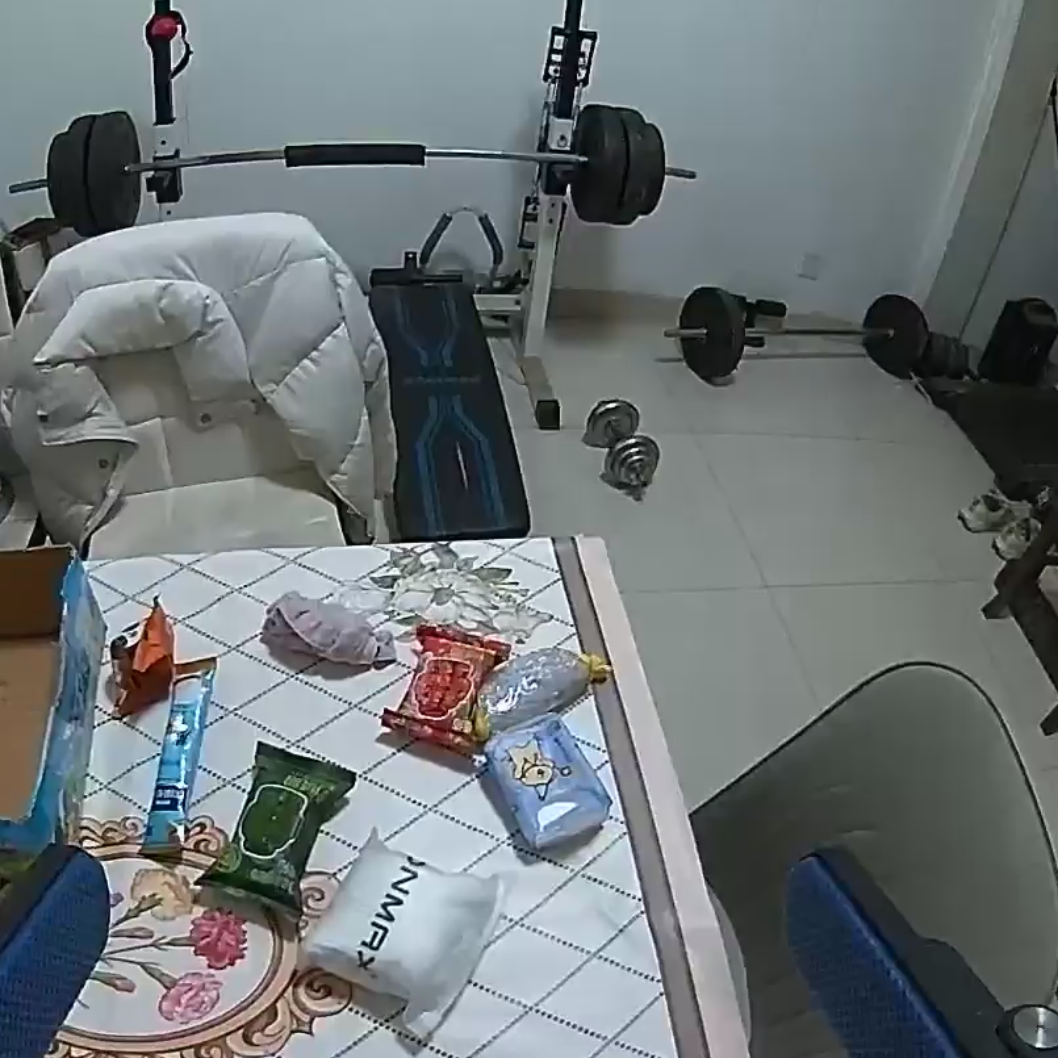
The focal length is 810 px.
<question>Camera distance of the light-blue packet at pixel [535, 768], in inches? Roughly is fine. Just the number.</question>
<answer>23</answer>
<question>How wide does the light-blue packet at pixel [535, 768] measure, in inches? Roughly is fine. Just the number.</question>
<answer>3</answer>
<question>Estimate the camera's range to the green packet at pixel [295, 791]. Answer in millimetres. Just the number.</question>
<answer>559</answer>
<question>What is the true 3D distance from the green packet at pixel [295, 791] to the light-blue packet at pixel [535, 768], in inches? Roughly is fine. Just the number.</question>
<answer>7</answer>
